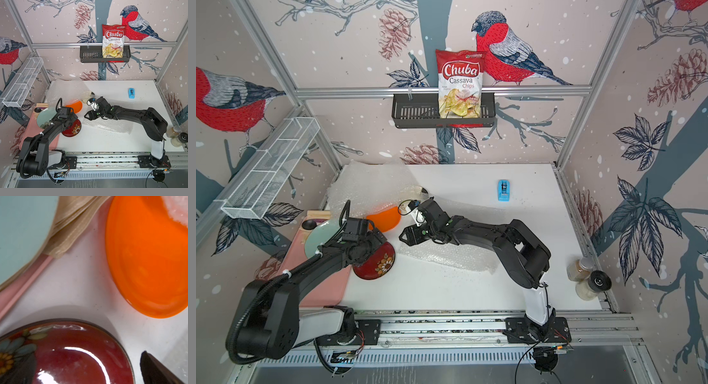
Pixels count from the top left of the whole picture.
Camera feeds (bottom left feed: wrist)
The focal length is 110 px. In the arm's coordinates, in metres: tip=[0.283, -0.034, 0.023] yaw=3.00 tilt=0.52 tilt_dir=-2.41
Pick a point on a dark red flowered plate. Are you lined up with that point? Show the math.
Dark red flowered plate: at (75, 362)
Spot straight below the gripper: (82, 350)
Offset right in the image: about -0.008 m
Offset up in the image: about -0.010 m
Image right, in the arm's axes = (cos(yaw), sin(yaw)) = (cos(3.00), sin(3.00)) = (-0.990, 0.141)
Image up, in the arm's axes = (-sin(yaw), cos(yaw)) = (-0.141, -0.990)
Move = offset right * image right + offset up * image up = -0.008 * (-0.990, 0.141) + (-0.010) * (-0.141, -0.990) = (0.009, 0.009) m
Goal = tip + move = (0.283, -0.034) + (0.009, 0.009) = (0.292, -0.025) m
Distance to move = sqrt(0.009^2 + 0.009^2) = 0.013 m
Lined up (within 0.02 m)? 0.013 < 0.02, so yes
